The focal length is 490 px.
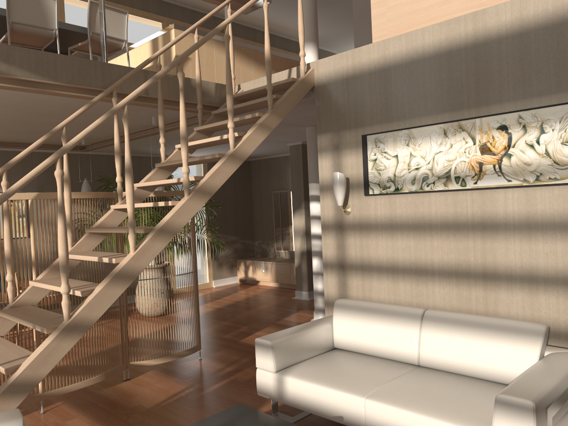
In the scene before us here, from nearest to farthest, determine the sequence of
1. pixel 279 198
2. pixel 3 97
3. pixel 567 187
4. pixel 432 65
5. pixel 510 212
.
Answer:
1. pixel 567 187
2. pixel 510 212
3. pixel 432 65
4. pixel 3 97
5. pixel 279 198

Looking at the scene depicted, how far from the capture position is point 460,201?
3.43 m

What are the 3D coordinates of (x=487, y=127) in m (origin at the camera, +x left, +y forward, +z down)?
(-1.35, 3.26, -0.56)

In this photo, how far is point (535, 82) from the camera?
3.06m

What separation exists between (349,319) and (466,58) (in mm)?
1986

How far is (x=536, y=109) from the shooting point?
3.05 m

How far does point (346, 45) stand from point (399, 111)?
8.38m

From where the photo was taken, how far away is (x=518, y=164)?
123 inches

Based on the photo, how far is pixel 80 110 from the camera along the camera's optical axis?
12.3 feet

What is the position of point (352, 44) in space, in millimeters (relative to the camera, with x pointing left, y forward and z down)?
(-1589, 11410, -3905)

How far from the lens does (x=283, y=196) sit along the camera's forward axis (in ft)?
30.3

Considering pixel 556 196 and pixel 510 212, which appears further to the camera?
pixel 510 212

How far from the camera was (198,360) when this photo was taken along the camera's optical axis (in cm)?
476

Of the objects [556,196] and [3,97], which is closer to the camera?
[556,196]

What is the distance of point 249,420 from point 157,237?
1241mm

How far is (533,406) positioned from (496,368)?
28.3 inches

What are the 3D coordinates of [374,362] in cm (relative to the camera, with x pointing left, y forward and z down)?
(-59, 324, 98)

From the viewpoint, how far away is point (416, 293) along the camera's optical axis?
3.69m

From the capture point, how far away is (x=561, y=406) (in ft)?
7.68

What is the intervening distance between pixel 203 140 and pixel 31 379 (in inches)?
86.1

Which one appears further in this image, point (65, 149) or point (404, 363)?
point (404, 363)

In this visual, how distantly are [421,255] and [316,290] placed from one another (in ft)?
8.39

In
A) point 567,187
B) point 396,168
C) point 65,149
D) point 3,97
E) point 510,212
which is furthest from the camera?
point 3,97
